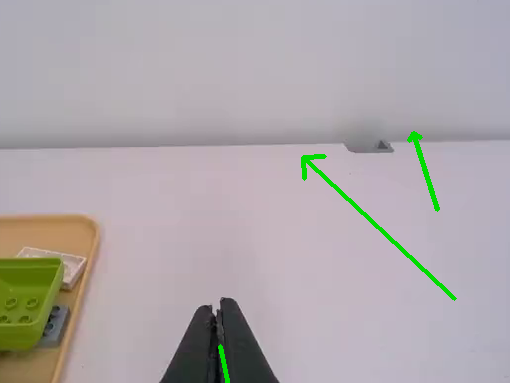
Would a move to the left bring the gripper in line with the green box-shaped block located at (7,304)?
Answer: Yes.
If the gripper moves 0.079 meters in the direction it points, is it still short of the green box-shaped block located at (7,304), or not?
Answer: Yes.
